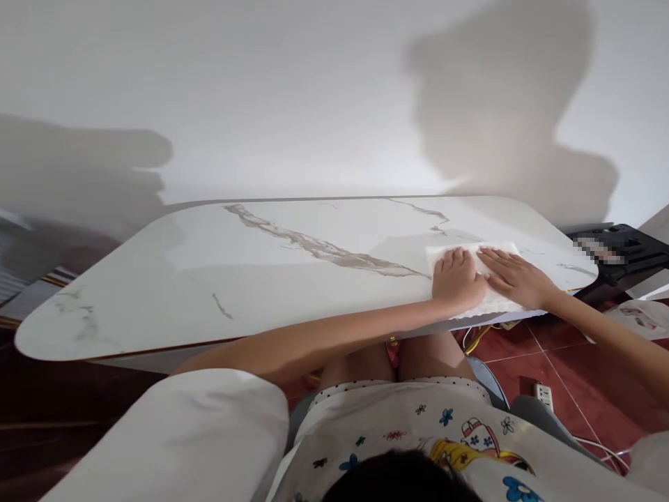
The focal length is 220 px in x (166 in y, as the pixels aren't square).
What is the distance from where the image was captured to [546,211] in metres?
0.593

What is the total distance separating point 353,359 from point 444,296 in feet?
1.234

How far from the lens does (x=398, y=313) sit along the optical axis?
24.1 centimetres

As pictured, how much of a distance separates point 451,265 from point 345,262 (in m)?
0.184

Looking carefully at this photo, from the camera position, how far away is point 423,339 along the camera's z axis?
1.740ft

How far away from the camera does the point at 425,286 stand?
0.329m

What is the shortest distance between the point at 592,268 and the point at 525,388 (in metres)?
0.943

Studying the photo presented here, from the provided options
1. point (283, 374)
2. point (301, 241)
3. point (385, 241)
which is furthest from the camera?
point (301, 241)

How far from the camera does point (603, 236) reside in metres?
0.512

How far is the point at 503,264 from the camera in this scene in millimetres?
280

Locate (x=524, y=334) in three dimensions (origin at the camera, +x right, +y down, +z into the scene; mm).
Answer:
(961, 616, 916)

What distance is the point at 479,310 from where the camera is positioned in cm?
25.9

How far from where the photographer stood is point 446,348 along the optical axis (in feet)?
1.575

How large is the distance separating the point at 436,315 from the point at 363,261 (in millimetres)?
193

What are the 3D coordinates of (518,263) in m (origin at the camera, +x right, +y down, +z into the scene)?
(0.273, 0.027, 0.274)

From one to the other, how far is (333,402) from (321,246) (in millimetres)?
379

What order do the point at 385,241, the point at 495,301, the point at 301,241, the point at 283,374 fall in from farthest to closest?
the point at 301,241 → the point at 385,241 → the point at 495,301 → the point at 283,374

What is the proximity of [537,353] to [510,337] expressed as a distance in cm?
15.6

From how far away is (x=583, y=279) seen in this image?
25.6 centimetres

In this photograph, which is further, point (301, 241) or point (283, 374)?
point (301, 241)

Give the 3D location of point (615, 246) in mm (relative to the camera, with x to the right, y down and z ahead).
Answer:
(897, -21, 444)

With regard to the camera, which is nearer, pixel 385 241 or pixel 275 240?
pixel 385 241

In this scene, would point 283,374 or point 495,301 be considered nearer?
point 283,374
